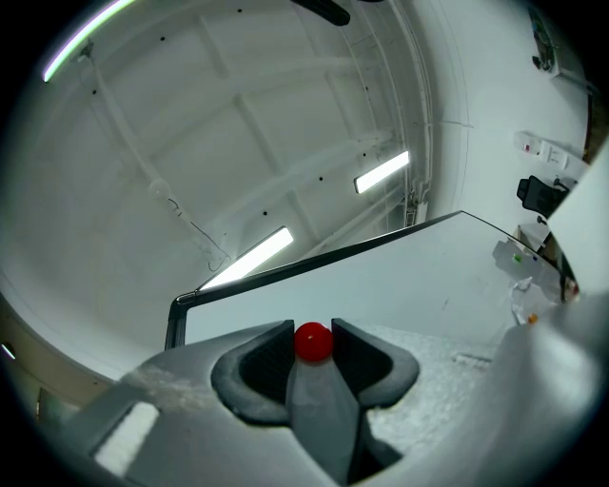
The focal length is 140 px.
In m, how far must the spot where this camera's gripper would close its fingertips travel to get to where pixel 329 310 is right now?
0.027

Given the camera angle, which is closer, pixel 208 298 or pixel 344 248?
pixel 208 298

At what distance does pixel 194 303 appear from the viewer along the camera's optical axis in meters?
0.126

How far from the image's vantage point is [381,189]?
113.62 inches

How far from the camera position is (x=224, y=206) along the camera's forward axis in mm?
1834

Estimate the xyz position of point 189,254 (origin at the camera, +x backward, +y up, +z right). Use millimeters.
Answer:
(-1750, -119, -1730)

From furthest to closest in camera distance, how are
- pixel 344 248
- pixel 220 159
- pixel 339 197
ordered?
pixel 339 197
pixel 220 159
pixel 344 248

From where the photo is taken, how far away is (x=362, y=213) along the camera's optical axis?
2.919 meters

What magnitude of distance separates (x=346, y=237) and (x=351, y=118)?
2282mm

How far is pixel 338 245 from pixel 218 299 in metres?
2.870

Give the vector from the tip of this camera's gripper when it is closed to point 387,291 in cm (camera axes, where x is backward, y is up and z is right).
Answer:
(-4.0, 0.1, 8.3)

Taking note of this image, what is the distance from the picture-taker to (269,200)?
208.3 cm

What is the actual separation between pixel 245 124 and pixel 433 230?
7.539ft

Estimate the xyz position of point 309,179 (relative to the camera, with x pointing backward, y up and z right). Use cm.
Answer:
(-221.6, 109.4, 2.0)

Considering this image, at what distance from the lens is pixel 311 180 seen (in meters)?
2.241

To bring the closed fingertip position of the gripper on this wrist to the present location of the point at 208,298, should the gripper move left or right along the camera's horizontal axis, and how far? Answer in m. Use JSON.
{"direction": "left", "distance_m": 0.118}

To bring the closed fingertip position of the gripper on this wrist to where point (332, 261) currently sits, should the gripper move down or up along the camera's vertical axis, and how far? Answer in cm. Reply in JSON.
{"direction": "up", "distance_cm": 3.3}

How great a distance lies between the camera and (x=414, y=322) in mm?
111

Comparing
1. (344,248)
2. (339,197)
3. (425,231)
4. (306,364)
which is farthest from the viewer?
(339,197)

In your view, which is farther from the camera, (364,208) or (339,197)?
(364,208)

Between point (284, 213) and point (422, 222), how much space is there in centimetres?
352.2

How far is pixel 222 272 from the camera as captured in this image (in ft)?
4.164

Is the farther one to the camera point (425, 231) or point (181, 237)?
point (181, 237)

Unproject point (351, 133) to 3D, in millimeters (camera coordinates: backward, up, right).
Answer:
(-2155, 2045, 779)

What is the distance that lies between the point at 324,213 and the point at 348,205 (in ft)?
1.983

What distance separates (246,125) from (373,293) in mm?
2331

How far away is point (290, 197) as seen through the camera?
7.266 ft
